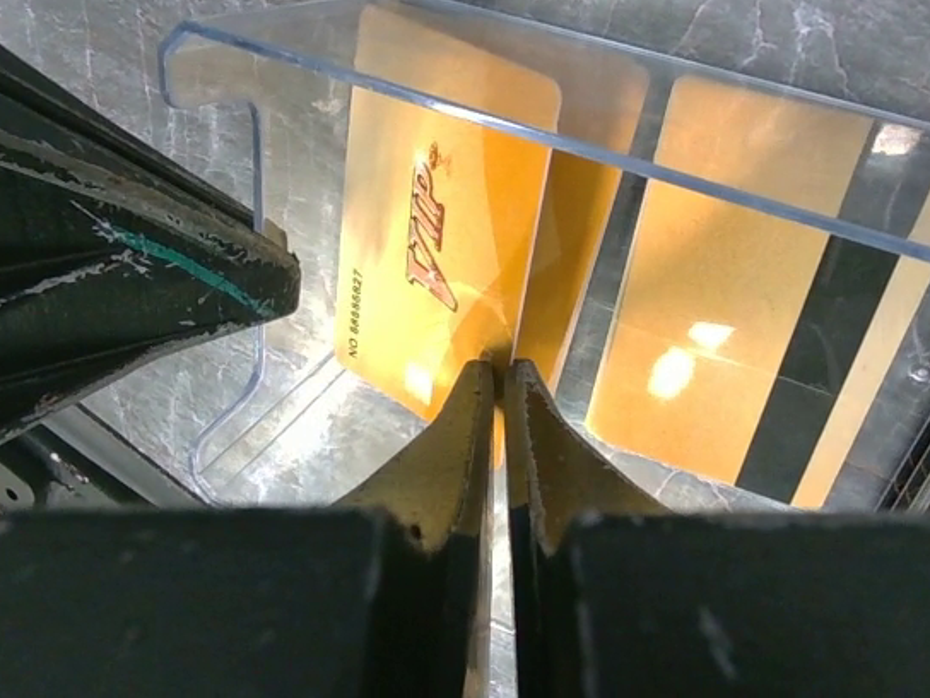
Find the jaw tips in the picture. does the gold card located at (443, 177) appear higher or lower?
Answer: Higher.
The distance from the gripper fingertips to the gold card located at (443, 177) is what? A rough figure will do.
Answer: 0.04 m.
